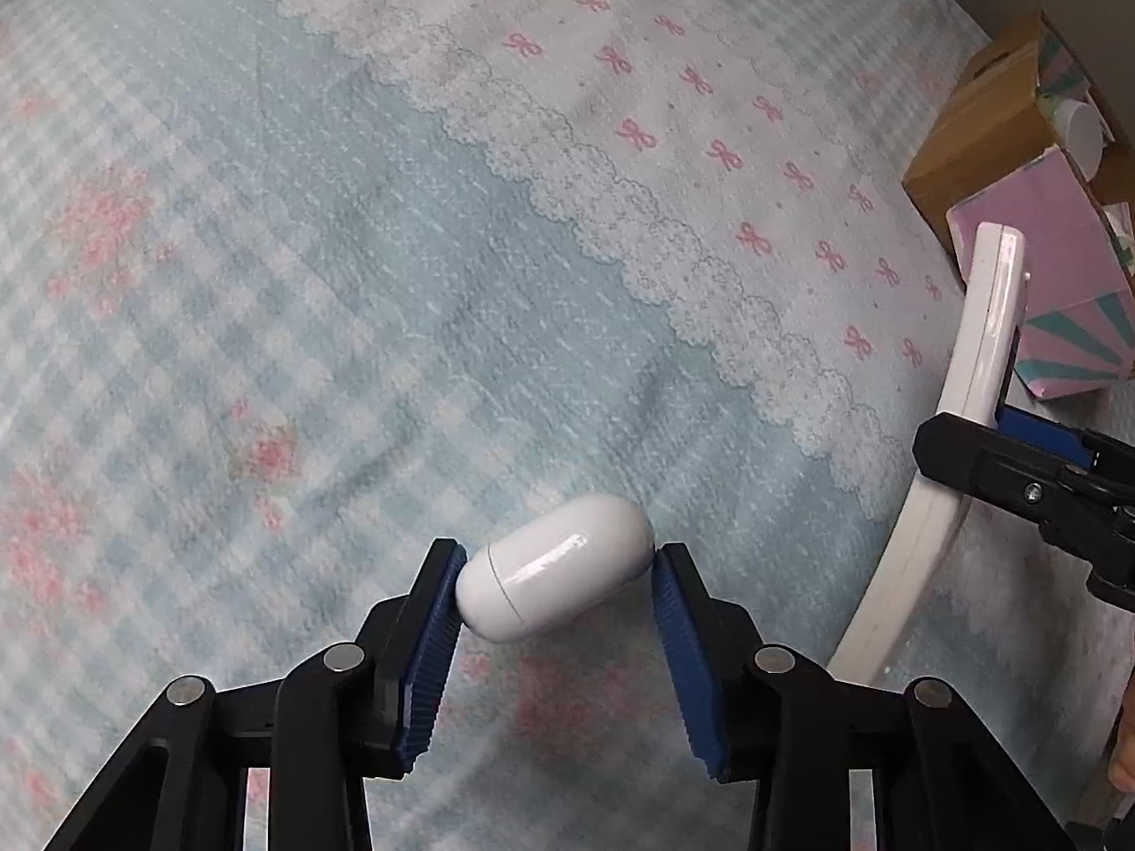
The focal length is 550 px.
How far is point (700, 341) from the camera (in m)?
0.182
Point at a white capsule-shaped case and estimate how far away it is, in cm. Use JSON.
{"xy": [557, 577], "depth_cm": 9.4}
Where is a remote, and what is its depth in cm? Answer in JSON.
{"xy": [979, 344], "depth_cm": 12.5}
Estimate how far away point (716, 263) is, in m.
0.190
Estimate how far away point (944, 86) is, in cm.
28.9
